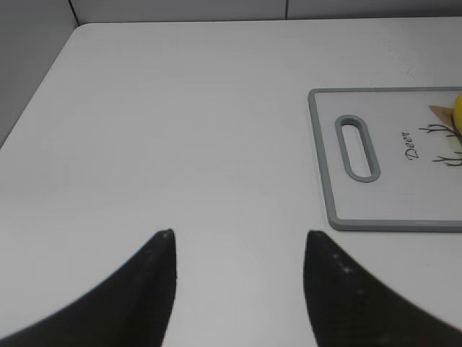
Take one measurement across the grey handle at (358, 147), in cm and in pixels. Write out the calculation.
Physical size: about 4.1 cm
Endpoints: (341, 153), (371, 144)
Apparent size = sqrt((371 - 341)^2 + (153 - 144)^2) = 31 px
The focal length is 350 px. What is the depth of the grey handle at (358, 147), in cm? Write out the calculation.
Distance = focal length * physical size / apparent size = 350 * 4.1 / 31 = 46.3 cm
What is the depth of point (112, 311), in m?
0.072
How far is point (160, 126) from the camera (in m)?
0.496
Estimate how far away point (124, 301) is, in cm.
7.7
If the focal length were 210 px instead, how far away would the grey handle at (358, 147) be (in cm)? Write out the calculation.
Distance = focal length * physical size / apparent size = 210 * 4.1 / 31 = 27.8 cm
